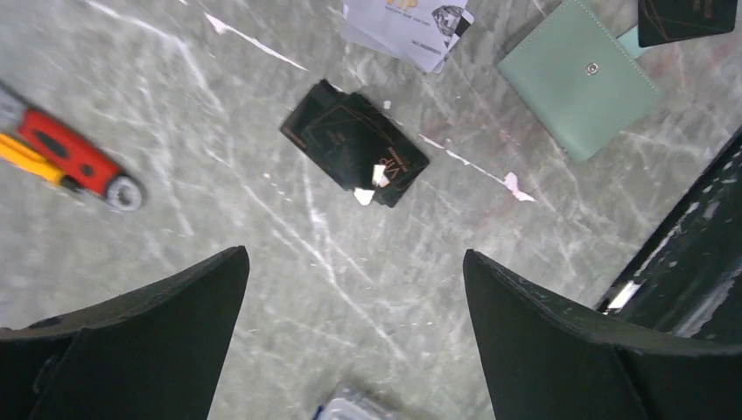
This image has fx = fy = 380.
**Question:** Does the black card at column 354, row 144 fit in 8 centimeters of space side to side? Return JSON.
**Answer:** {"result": true}

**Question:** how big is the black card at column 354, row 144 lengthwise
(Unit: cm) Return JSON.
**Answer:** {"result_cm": 9.6}

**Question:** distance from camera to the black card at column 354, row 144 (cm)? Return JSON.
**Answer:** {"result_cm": 33.0}

